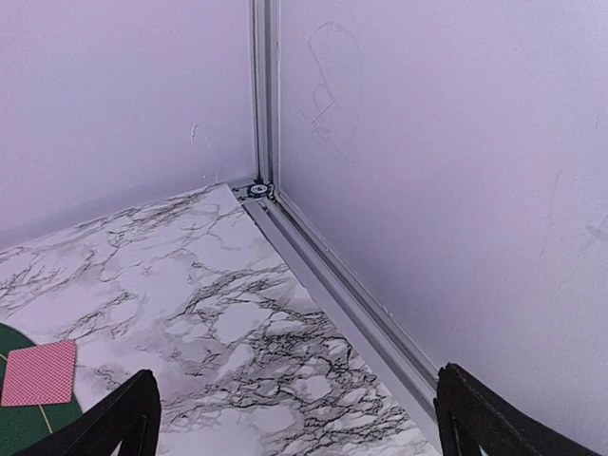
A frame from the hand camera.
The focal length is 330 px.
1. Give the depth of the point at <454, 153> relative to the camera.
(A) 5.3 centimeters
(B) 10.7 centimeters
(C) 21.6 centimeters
C
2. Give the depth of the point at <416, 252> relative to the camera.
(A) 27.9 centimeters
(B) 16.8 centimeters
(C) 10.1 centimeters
A
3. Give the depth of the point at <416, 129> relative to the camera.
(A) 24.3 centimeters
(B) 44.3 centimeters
A
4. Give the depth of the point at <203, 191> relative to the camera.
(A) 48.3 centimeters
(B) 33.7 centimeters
A
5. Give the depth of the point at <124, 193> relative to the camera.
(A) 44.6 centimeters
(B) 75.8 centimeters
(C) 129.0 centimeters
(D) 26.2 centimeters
A
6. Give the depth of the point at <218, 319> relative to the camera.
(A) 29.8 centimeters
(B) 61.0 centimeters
A
